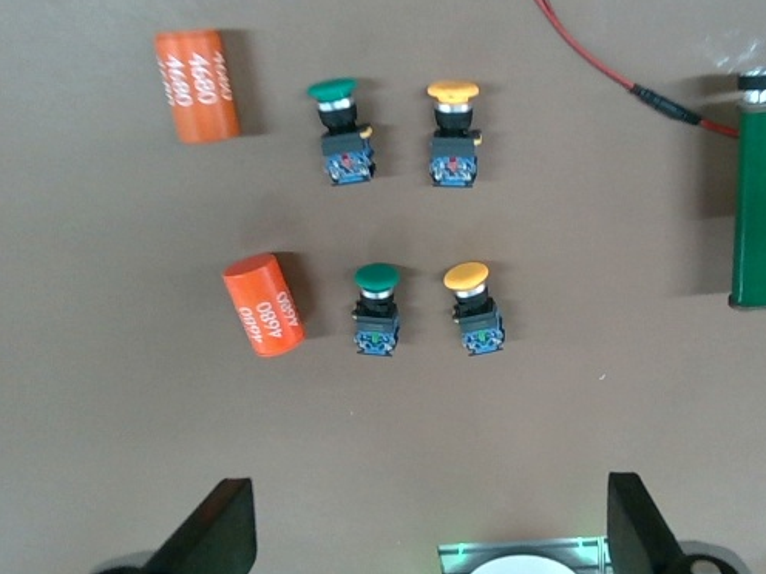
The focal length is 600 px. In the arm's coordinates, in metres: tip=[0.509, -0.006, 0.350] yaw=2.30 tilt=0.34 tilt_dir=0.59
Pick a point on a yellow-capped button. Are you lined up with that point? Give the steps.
Yellow-capped button: pixel (470, 275)
Spot straight below the gripper: (480, 158)
Offset right in the picture: about -0.009 m
Offset up in the picture: about -0.095 m
Picture right, in the arm's axes = (cos(yaw), sin(yaw)) = (cos(2.30), sin(2.30)) = (-0.666, 0.746)
Picture up, in the arm's axes = (-sin(yaw), cos(yaw)) = (-0.746, -0.666)
Move = offset right * picture right + offset up * picture up = -0.009 * (-0.666, 0.746) + (-0.095) * (-0.746, -0.666) = (0.077, 0.057) m
Goal = tip + move = (0.509, -0.006) + (0.077, 0.057) = (0.586, 0.051) m
Distance to move = sqrt(0.077^2 + 0.057^2) = 0.096 m
Lined up (within 0.02 m)? 0.096 >= 0.02, so no
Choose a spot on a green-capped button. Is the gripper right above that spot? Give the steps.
Green-capped button: pixel (377, 278)
Spot straight below the gripper: (480, 158)
Offset right in the picture: about -0.088 m
Offset up in the picture: about -0.098 m
Picture right, in the arm's axes = (cos(yaw), sin(yaw)) = (cos(2.30), sin(2.30)) = (-0.666, 0.746)
Picture up, in the arm's axes = (-sin(yaw), cos(yaw)) = (-0.746, -0.666)
Move = offset right * picture right + offset up * picture up = -0.088 * (-0.666, 0.746) + (-0.098) * (-0.746, -0.666) = (0.132, 0.000) m
Goal = tip + move = (0.509, -0.006) + (0.132, 0.000) = (0.641, -0.006) m
Distance to move = sqrt(0.132^2 + 0.000^2) = 0.132 m
Lined up (within 0.02 m)? 0.132 >= 0.02, so no
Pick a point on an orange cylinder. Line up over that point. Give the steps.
Orange cylinder: pixel (192, 56)
Spot straight below the gripper: (480, 158)
Offset right in the picture: about -0.206 m
Offset up in the picture: about 0.088 m
Picture right, in the arm's axes = (cos(yaw), sin(yaw)) = (cos(2.30), sin(2.30)) = (-0.666, 0.746)
Picture up, in the arm's axes = (-sin(yaw), cos(yaw)) = (-0.746, -0.666)
Move = offset right * picture right + offset up * picture up = -0.206 * (-0.666, 0.746) + 0.088 * (-0.746, -0.666) = (0.072, -0.212) m
Goal = tip + move = (0.509, -0.006) + (0.072, -0.212) = (0.581, -0.218) m
Distance to move = sqrt(0.072^2 + (-0.212)^2) = 0.224 m
Lined up already (within 0.02 m)? 0.224 >= 0.02, so no
